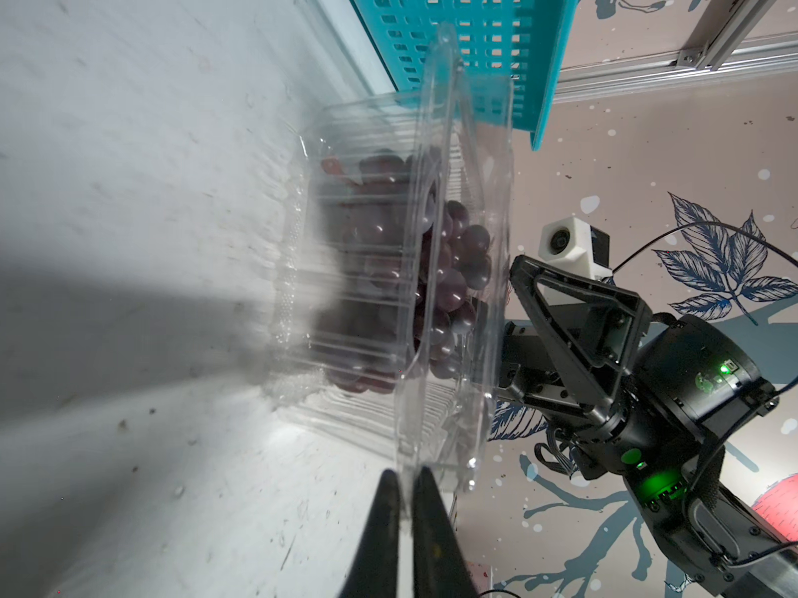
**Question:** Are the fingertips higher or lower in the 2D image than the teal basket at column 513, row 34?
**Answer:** Lower.

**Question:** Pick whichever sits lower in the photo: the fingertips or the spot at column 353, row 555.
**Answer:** The spot at column 353, row 555.

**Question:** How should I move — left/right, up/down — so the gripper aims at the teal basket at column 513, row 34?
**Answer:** 5.4 cm to the right, 12.0 cm up.

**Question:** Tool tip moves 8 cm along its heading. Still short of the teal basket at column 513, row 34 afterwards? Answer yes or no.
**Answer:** Yes.

